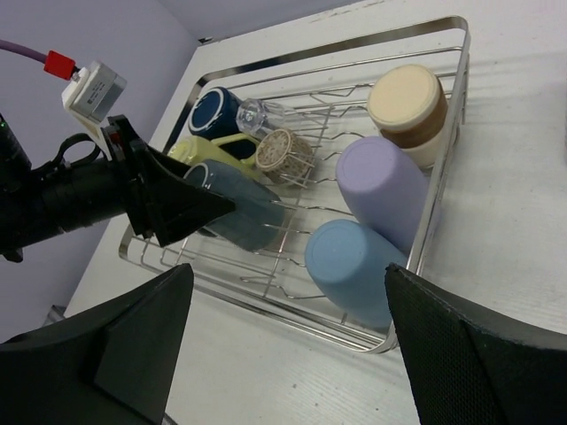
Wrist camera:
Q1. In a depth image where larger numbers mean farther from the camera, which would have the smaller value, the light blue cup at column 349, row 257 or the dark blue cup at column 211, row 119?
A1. the light blue cup

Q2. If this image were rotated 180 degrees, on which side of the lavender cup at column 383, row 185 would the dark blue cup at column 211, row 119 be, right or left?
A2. right

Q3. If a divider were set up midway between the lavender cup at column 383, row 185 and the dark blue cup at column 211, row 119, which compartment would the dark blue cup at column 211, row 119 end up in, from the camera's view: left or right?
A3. left

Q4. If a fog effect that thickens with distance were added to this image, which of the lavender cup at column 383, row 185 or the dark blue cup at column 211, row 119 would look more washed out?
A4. the dark blue cup

